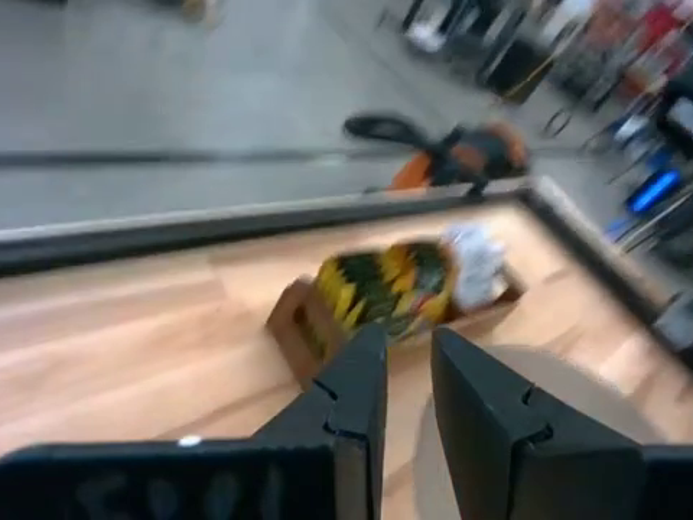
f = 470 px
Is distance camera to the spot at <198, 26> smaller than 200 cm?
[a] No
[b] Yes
[a]

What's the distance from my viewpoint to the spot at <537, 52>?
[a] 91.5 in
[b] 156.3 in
[b]

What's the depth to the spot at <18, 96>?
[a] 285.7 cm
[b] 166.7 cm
[b]

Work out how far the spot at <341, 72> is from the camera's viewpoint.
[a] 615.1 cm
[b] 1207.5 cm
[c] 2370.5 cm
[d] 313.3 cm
[d]

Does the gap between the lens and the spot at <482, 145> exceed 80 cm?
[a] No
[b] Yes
[b]

